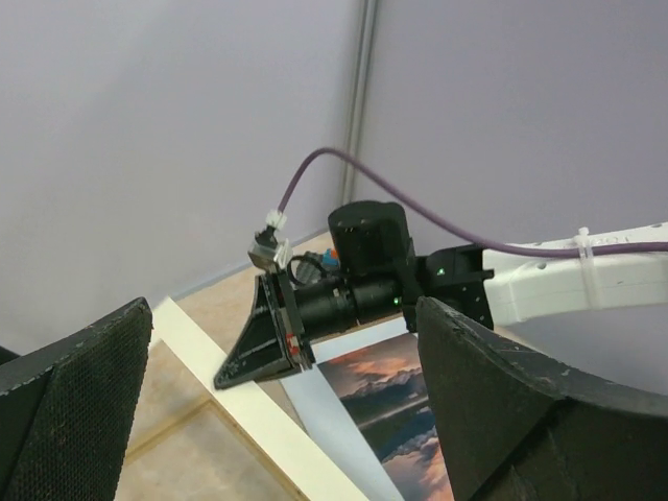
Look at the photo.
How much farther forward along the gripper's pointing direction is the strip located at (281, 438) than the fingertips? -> about 0.048 meters
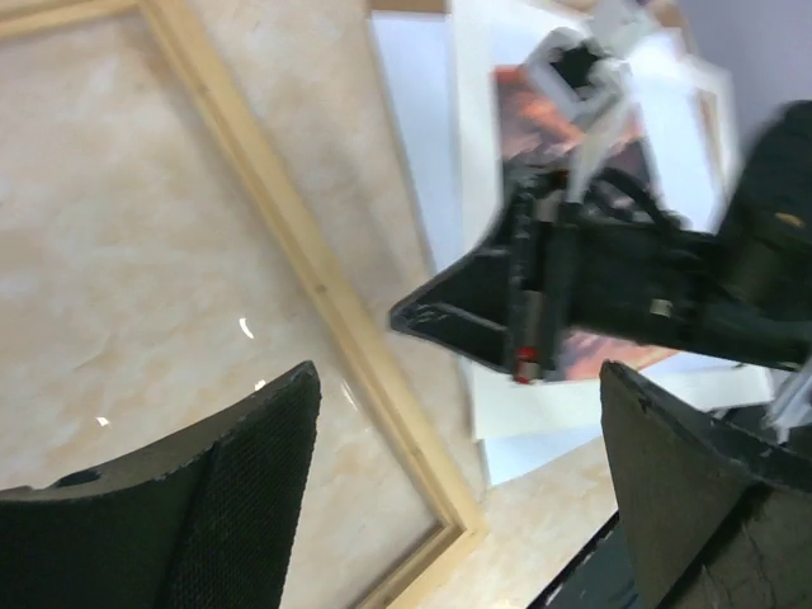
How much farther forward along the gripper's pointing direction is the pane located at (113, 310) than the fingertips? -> about 0.109 meters
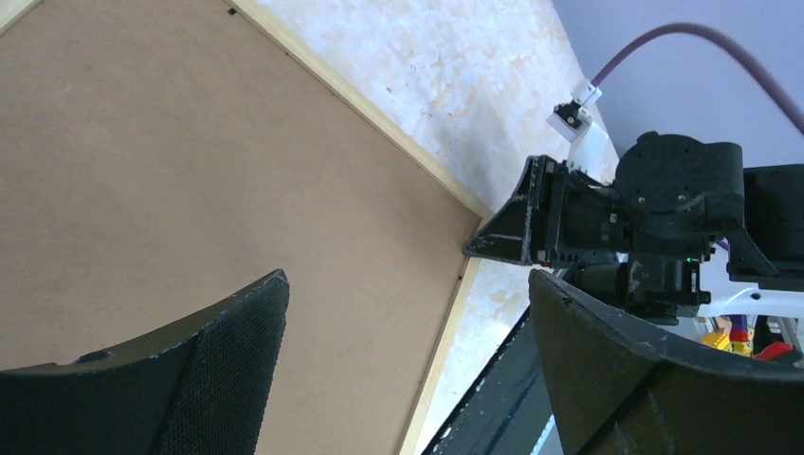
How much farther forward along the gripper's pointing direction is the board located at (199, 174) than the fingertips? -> about 0.140 meters
